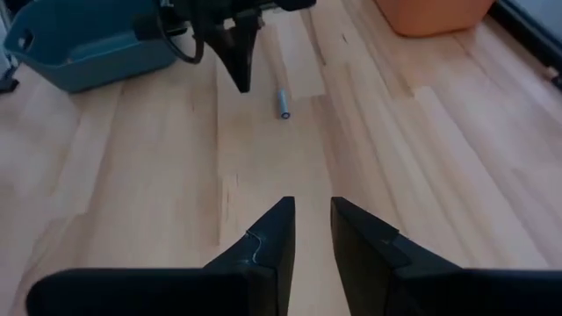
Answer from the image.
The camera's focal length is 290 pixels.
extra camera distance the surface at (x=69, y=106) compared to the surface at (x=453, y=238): 15.9 cm
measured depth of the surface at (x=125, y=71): 39.3 cm
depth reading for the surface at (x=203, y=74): 39.4 cm
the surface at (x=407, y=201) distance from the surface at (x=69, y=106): 44.3 cm
